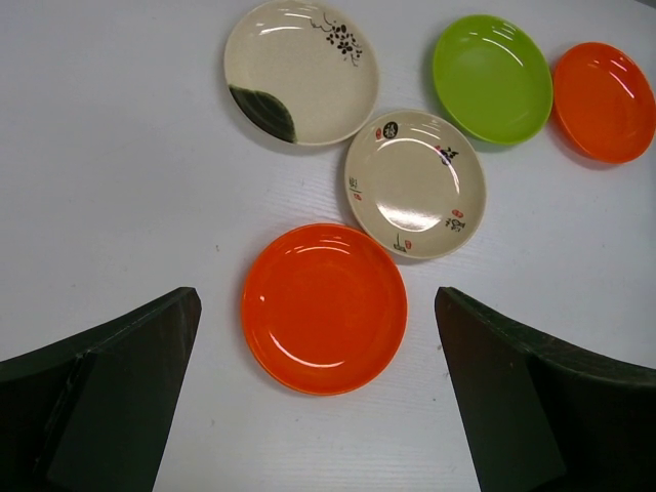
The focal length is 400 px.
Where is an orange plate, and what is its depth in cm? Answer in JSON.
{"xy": [324, 308], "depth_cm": 35.9}
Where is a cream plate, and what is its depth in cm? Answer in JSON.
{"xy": [415, 179], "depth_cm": 40.3}
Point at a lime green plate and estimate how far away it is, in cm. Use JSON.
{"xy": [490, 71], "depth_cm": 44.1}
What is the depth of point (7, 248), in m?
0.311
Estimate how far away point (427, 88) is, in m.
0.423
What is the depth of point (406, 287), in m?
0.386
